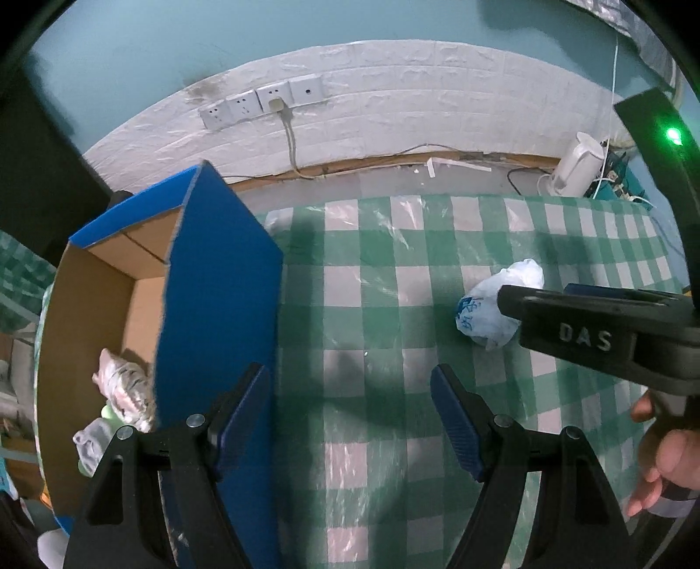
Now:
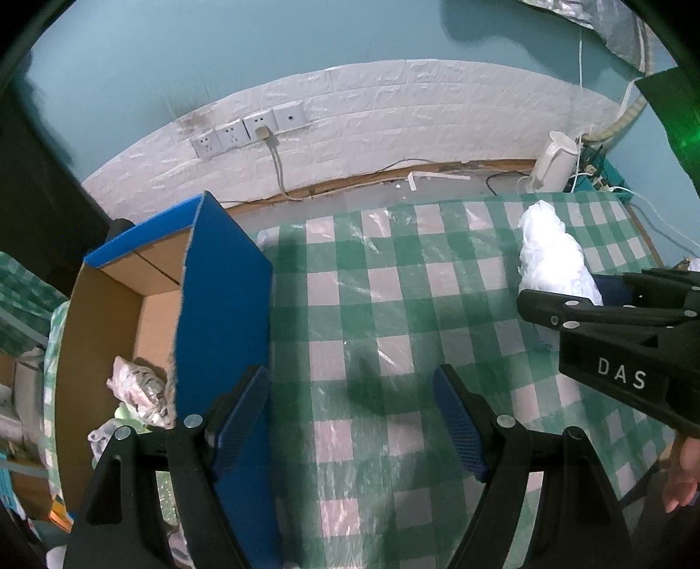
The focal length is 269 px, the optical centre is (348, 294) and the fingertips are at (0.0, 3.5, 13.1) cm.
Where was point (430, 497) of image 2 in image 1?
[443, 526]
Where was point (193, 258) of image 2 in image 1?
[182, 243]
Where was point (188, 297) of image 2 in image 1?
[176, 287]
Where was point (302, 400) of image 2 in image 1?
[310, 404]
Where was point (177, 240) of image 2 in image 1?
[167, 220]
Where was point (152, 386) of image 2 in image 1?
[139, 389]
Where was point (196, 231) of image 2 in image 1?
[188, 211]
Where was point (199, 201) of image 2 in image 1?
[193, 174]
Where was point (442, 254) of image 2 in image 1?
[479, 255]
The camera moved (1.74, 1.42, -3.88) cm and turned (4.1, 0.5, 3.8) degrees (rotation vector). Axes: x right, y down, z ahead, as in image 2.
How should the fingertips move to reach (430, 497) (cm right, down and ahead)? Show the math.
Same point in image 1: (443, 526)
Lens distortion: too large to triangulate
Depth ~ 16.7 cm
Right of the camera ~ 6.8 cm
Down from the camera ~ 16.7 cm
From the fingertips = (right, down, depth) - fingertips = (6.8, 16.7, 16.7) - (0.0, 3.5, 13.1) = (6.8, 13.2, 3.6) cm
Between the fingers? no
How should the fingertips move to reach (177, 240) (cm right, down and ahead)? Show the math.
Same point in image 1: (167, 220)
Lens distortion: too large to triangulate
Depth ~ 20.0 cm
Right of the camera ~ -15.1 cm
Down from the camera ~ -4.8 cm
From the fingertips = (right, down, depth) - fingertips = (-15.1, -4.8, 20.0) - (0.0, 3.5, 13.1) = (-15.1, -8.3, 6.9) cm
Between the fingers? no
